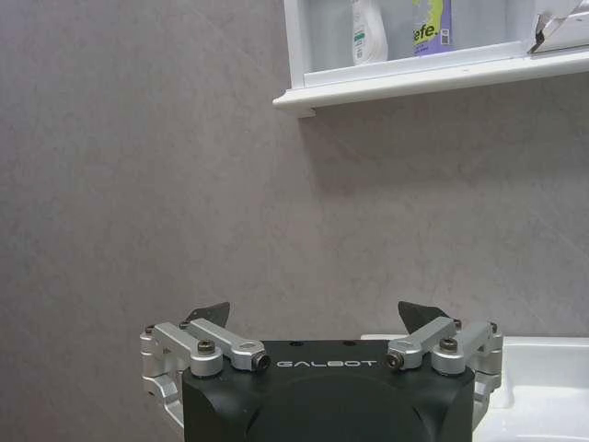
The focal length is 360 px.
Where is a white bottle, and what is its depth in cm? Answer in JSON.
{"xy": [369, 41], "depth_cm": 46.0}
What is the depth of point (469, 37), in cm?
50.0
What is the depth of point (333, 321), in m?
0.63
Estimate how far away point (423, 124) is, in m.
0.54
